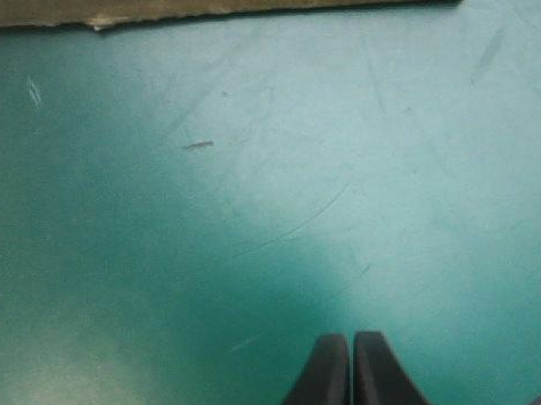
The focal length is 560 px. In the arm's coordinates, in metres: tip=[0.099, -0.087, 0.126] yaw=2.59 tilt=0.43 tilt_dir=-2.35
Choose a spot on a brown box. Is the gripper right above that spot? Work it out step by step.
Brown box: pixel (98, 5)
Where the gripper would land: (331, 336)
Gap right in the image ≈ -0.071 m
Gap up in the image ≈ 0.108 m
Image right, in the arm's axes = (cos(yaw), sin(yaw)) = (cos(2.59), sin(2.59)) = (-0.852, 0.524)
Image up, in the arm's axes = (-sin(yaw), cos(yaw)) = (-0.524, -0.852)
Move = gap right × image right + gap up × image up = -0.071 × (-0.852, 0.524) + 0.108 × (-0.524, -0.852) = (0.004, -0.129) m
Target = tip + move = (0.099, -0.087) + (0.004, -0.129) = (0.103, -0.216) m
Length of the move = √(0.004² + (-0.129)²) = 0.129 m
Lined up (within 0.02 m)? 0.129 ≥ 0.02, so no
